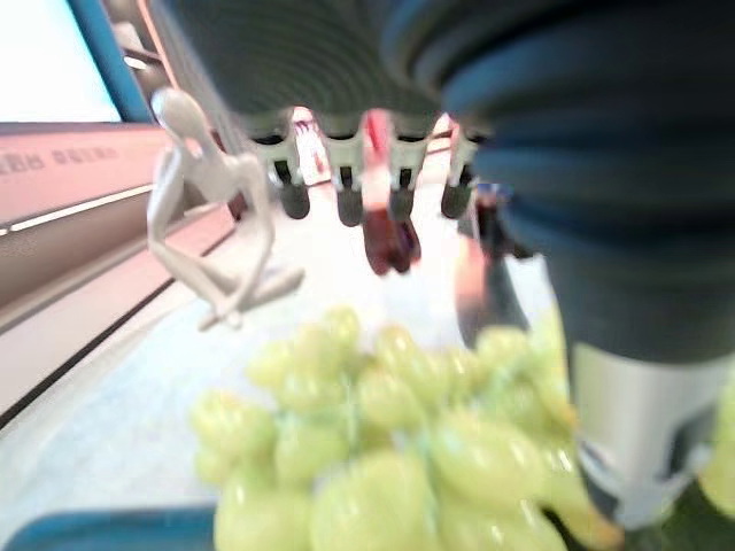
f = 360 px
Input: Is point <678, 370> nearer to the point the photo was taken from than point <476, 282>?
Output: yep
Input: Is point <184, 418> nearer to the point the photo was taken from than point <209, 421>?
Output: nope
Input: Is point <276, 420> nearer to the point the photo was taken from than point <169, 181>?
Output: yep
